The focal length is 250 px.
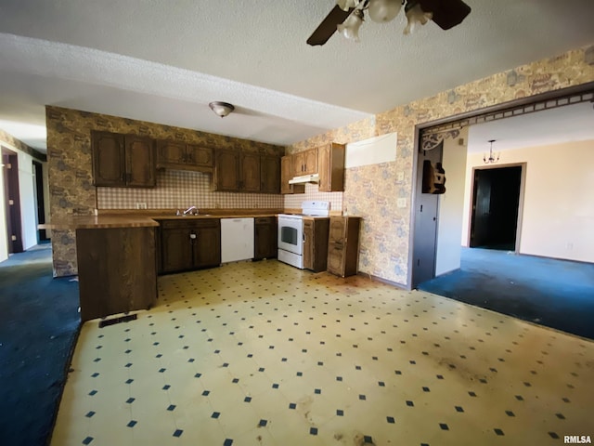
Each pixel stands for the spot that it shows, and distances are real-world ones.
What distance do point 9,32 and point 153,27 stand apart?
117cm

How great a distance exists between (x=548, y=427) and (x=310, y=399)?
4.27 feet

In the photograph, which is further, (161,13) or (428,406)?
(161,13)

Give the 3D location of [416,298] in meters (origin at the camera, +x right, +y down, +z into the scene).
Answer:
(1.52, 0.96, 3.21)

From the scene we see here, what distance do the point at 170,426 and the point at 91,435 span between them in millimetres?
384

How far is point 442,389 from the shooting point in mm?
1649

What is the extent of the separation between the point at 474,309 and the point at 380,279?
1.21m

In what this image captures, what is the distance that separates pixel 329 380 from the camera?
5.64 ft

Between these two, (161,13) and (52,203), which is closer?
(161,13)

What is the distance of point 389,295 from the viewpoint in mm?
3320

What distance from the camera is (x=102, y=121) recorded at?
401 centimetres

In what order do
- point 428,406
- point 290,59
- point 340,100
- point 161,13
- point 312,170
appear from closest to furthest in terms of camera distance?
point 428,406, point 161,13, point 290,59, point 340,100, point 312,170

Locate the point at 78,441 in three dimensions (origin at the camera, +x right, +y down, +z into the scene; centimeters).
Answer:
(-110, 110, 127)

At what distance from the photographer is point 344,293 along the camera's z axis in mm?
3359

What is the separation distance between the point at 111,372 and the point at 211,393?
2.61 ft

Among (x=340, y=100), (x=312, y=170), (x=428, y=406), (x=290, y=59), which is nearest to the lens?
(x=428, y=406)

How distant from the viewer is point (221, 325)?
246 cm

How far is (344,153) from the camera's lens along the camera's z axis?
14.5 feet

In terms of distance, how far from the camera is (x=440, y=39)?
2.04 metres

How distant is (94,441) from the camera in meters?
1.26

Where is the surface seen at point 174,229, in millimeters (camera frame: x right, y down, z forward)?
(-2039, 115, 4184)

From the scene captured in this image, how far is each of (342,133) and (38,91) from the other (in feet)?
13.8

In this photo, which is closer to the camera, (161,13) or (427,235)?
(161,13)
